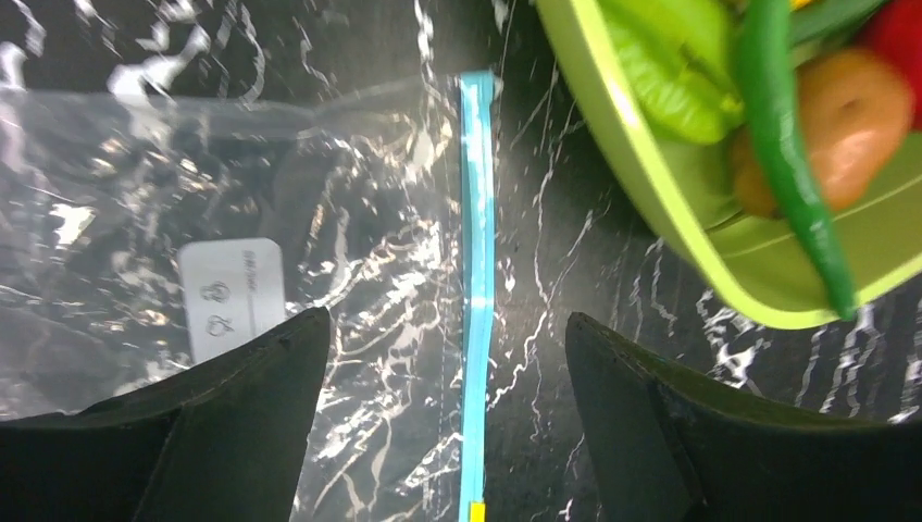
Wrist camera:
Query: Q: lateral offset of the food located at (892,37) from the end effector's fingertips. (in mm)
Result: 217 mm to the right
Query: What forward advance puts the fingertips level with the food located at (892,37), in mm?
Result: 149 mm
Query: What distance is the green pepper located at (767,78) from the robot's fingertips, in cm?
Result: 17.4 cm
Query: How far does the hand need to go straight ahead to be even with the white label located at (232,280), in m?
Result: 0.056 m
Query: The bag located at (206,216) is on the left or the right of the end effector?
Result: left
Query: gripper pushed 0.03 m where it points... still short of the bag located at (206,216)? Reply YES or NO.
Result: YES
